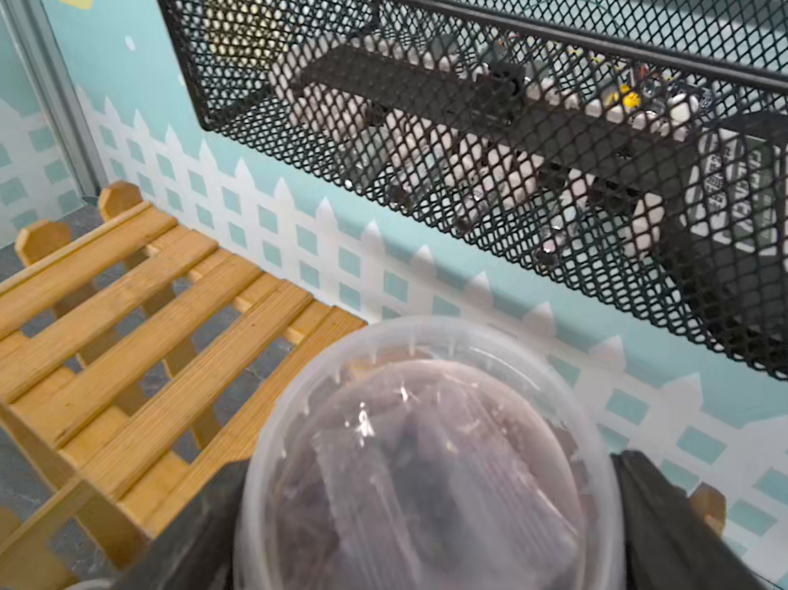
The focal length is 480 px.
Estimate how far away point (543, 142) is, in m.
0.204
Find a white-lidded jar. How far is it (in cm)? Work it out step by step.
Position in the image: (438, 447)
Edge pixels: (244, 491), (617, 491)
Apparent size = 617 - 244 = 373 px
Real size ≈ 6.7 cm
Depth = focal length · real size / apparent size = 480 · 6.7 / 373 = 8.6 cm
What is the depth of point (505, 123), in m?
0.210
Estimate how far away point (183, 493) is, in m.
0.157
